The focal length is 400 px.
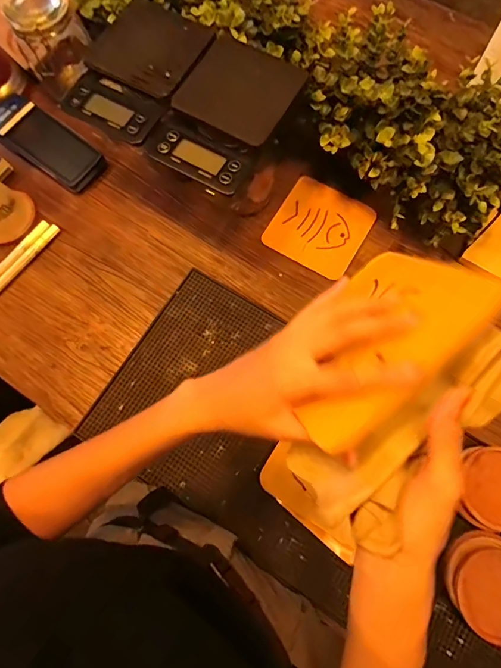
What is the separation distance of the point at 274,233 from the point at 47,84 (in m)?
0.513

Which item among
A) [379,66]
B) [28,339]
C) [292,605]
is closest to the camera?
[292,605]

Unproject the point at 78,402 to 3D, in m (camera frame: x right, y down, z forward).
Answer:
(-0.250, 0.099, 0.600)

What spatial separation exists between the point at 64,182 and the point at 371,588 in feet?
2.253

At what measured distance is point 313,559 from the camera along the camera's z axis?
0.519 meters

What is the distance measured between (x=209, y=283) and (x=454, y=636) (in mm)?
565

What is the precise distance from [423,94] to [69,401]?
640 millimetres

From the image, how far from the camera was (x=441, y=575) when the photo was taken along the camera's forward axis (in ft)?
1.678

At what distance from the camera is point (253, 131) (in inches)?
18.38

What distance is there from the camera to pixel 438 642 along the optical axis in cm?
50.4

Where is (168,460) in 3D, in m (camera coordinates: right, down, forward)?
(-0.112, 0.172, 0.563)

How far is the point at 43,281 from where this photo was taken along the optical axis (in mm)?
640

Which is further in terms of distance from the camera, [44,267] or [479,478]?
[44,267]

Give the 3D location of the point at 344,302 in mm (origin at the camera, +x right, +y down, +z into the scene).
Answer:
(68, -23, 288)

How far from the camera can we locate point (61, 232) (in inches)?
26.24

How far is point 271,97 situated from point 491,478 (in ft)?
1.800

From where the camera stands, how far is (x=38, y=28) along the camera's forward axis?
593 mm

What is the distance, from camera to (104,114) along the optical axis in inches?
20.05

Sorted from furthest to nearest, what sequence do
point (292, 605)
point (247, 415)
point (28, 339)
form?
point (28, 339), point (292, 605), point (247, 415)

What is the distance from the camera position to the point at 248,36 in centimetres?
52.7

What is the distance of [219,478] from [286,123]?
0.542 metres

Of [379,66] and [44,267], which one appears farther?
[44,267]

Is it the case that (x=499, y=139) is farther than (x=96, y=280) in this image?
No
